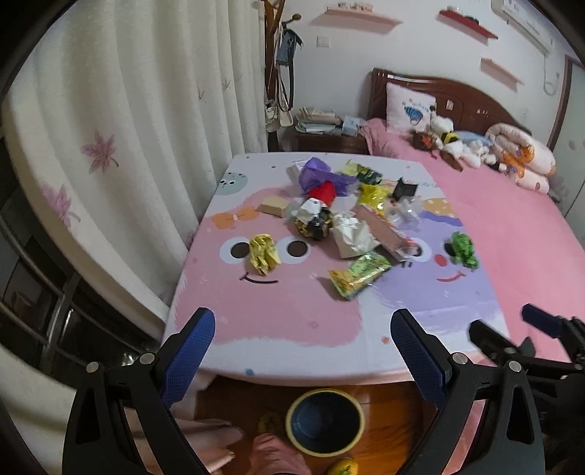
Query: Give a pixel on the cartoon-printed table cover, and its distance along the optical axis in m. (Use "not visible" if it's out of view.)
Result: (293, 314), 0.335 m
Query: At which pixel can you see the purple bag, and how far away, in m? (Use "not visible" if it's out of view.)
Result: (321, 175), 0.526 m
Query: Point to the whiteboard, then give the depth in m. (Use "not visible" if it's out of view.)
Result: not visible
